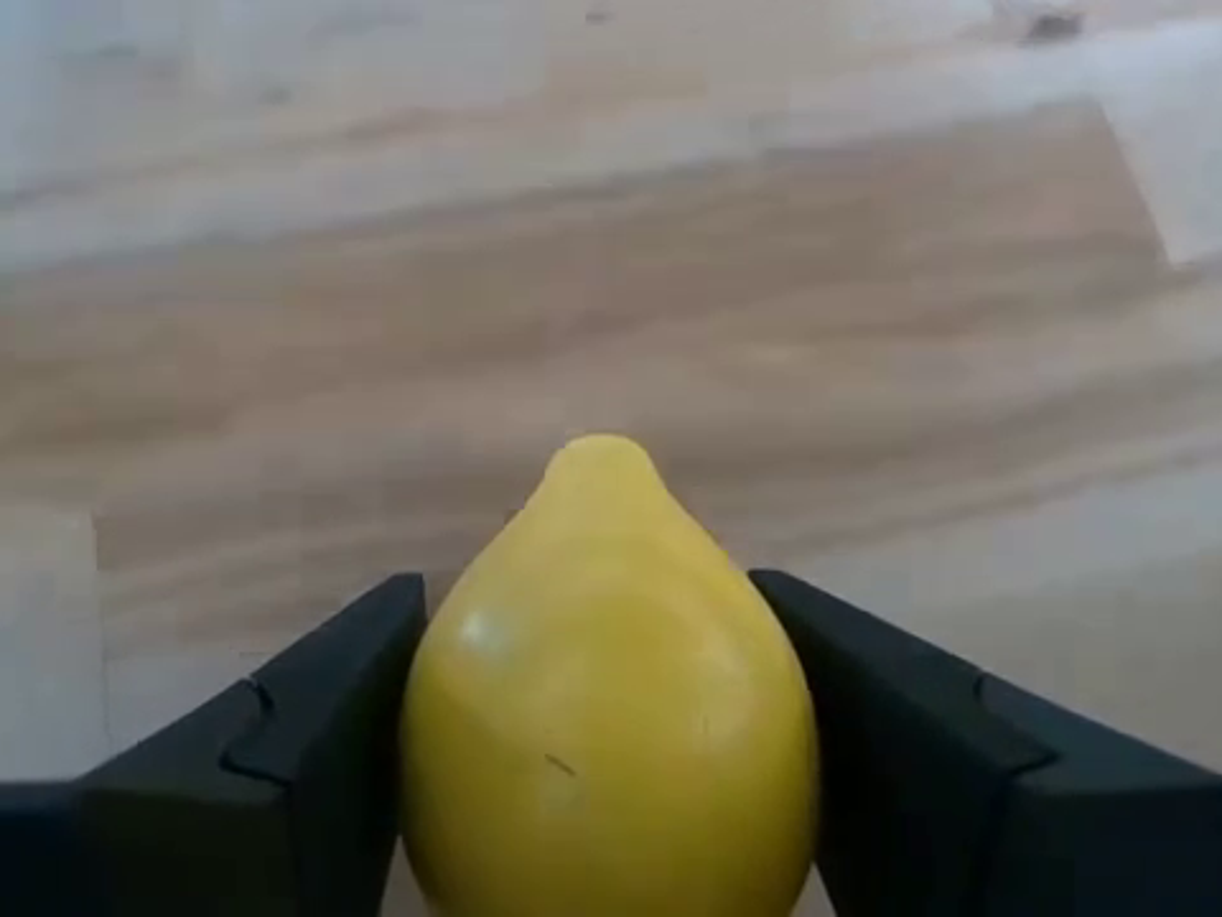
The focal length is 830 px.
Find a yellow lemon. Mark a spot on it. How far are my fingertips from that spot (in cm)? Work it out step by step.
Where the fingertips would meet: pixel (601, 602), depth: about 10.9 cm
Yellow lemon: pixel (607, 701), depth: about 7.2 cm
Forward = object depth - fingertip depth = 7.2 - 10.9 = -3.7 cm
Right of the fingertips: about -0.3 cm
Down from the fingertips: about 0.2 cm
Distance = sqrt(forward^2 + right^2 + down^2) = sqrt((-3.7)^2 + (-0.3)^2 + 0.2^2) = 3.7 cm
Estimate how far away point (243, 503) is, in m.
0.116
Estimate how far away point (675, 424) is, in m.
0.118
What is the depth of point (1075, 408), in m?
0.120
